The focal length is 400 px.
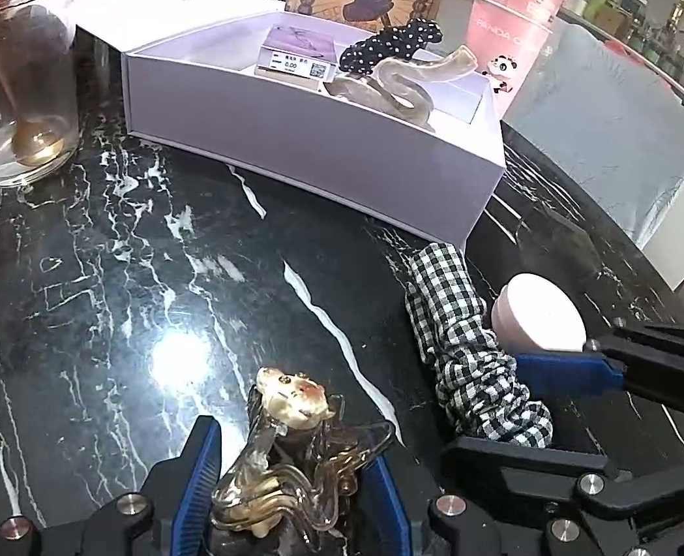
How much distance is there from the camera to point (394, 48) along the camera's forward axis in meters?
0.28

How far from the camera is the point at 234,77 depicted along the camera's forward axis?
18.6cm

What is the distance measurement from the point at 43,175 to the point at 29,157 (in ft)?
0.05

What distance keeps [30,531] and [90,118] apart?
0.28 m

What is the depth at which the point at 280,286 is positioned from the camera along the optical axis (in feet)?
0.55

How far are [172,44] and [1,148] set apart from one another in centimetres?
13.2

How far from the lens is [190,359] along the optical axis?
13.5 centimetres

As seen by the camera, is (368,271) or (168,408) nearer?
(168,408)

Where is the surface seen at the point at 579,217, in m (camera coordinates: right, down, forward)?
(0.215, -0.059, 0.314)

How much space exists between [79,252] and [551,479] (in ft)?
0.66

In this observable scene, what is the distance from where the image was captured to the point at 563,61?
0.74 m

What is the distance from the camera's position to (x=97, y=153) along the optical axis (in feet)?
0.68

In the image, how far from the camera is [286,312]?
16.1 centimetres

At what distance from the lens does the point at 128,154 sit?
0.21 metres

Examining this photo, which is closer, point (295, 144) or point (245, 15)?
point (295, 144)

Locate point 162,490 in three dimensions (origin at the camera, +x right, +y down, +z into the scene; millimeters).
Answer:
(-40, 47, 74)

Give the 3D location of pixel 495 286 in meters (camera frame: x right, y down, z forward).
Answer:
(0.085, 0.003, 0.208)

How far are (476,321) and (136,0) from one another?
30.6 centimetres

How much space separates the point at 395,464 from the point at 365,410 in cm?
5.0

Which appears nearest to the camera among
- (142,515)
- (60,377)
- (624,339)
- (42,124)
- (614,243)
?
(142,515)

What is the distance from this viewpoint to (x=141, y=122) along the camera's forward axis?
21.8cm

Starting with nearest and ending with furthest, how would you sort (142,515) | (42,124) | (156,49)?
(142,515) → (42,124) → (156,49)

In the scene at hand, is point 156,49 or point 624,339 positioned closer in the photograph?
point 624,339
